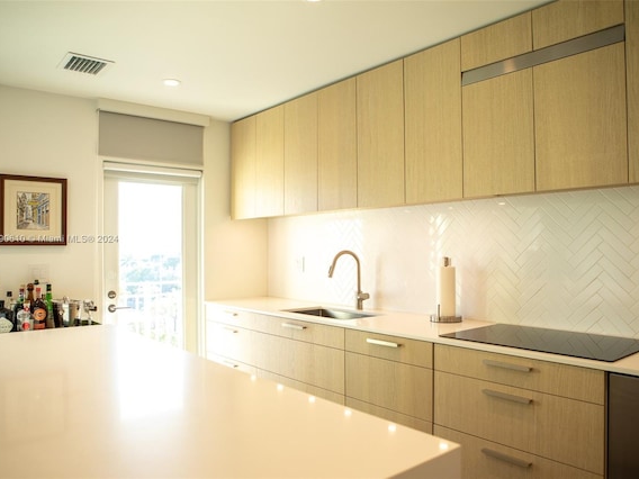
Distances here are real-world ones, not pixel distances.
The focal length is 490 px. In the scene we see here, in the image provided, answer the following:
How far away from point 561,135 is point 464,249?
0.92m

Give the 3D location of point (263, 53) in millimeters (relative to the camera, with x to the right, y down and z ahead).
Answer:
(-313, -1052, 2778)

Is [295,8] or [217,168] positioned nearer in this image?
[295,8]

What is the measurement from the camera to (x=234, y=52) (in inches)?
109

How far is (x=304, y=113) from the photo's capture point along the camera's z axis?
3.47 metres

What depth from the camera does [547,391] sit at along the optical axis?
1.84 meters

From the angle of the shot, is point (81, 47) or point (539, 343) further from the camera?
point (81, 47)

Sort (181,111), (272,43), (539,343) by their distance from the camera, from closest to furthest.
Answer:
1. (539,343)
2. (272,43)
3. (181,111)

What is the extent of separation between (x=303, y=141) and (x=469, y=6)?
1.55 m

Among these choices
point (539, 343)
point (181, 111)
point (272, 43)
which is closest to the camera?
point (539, 343)

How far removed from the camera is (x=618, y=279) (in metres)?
2.20

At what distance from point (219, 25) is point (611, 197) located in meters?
2.04

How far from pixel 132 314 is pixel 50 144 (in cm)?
138

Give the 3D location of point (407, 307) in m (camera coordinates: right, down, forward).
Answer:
(0.57, 0.44, 3.15)

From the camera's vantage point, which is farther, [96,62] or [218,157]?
[218,157]

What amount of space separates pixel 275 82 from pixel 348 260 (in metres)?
1.36

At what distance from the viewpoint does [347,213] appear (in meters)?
3.63

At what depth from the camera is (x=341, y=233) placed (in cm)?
371

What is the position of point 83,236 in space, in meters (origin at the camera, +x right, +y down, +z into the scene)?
(-1.70, -0.02, 3.60)

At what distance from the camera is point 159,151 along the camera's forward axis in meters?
3.90

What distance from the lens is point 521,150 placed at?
2.21 metres

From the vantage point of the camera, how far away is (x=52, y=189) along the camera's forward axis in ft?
11.3

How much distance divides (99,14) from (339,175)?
5.17 ft
